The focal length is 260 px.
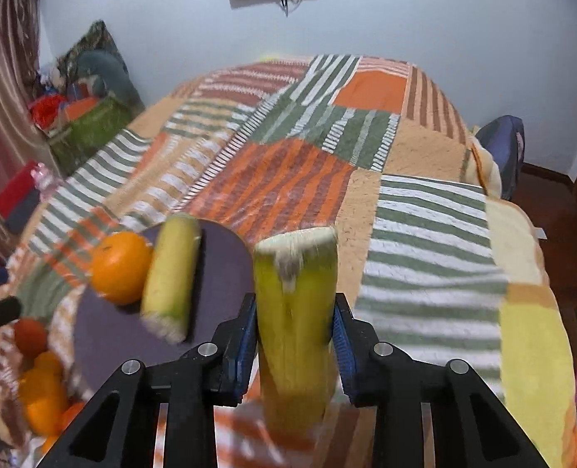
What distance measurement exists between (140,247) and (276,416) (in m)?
0.167

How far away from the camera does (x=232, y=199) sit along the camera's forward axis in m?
0.279

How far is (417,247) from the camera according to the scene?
0.665 feet

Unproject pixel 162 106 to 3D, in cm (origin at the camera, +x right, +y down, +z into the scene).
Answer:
(-26.6, -26.9, 44.6)

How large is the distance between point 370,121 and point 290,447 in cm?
38.1

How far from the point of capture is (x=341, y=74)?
450mm

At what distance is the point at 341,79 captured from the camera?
438 millimetres

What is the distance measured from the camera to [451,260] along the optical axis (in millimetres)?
191

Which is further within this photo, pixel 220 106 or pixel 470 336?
pixel 220 106

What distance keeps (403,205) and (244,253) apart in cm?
15.5

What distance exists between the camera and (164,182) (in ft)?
0.949

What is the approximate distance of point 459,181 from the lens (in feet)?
1.047

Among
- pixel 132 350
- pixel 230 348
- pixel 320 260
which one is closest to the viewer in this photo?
pixel 230 348

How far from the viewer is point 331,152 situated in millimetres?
323

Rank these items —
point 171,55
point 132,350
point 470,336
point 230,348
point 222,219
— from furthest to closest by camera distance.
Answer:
point 171,55
point 222,219
point 132,350
point 470,336
point 230,348

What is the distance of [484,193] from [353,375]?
1.338 ft

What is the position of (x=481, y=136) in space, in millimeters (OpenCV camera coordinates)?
(973, -501, 957)

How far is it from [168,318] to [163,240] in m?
0.073

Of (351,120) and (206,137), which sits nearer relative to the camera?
(351,120)

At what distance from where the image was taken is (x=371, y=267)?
196mm

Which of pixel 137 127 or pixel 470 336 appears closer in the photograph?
pixel 470 336

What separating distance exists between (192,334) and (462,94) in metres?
1.477

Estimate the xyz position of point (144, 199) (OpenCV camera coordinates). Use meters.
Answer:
(-0.174, -0.043, 0.274)
